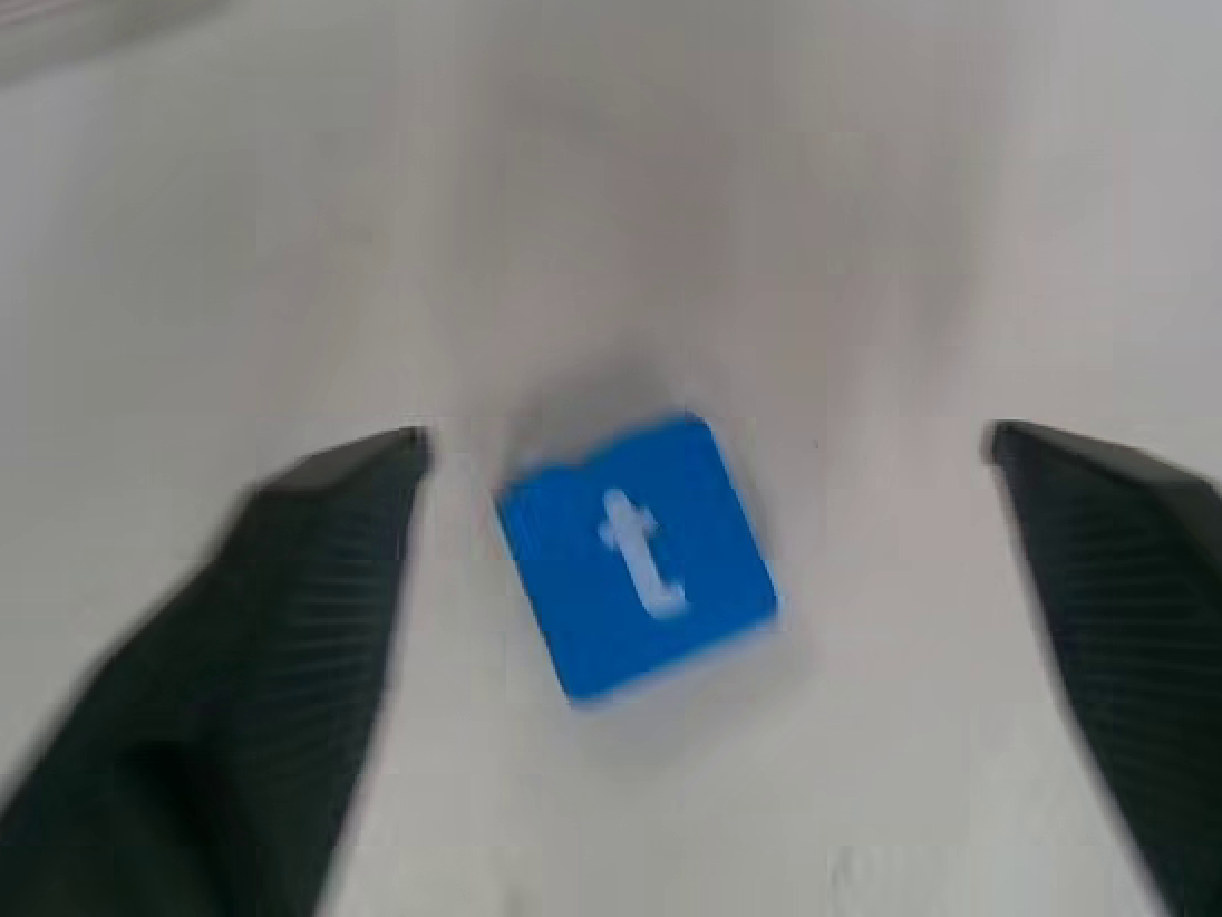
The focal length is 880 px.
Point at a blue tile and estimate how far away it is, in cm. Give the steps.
Pixel: (643, 570)
Edges: (531, 598), (742, 513)
Size in the image = √((742 - 531)² + (598 - 513)²) = 227 px
Physical size ≈ 3.0 cm
Distance = focal length · physical size / size in the image = 880 · 3.0 / 227 = 11.6 cm
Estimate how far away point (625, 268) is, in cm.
14.2
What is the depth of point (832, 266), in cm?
14.5
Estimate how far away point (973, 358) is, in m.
0.143
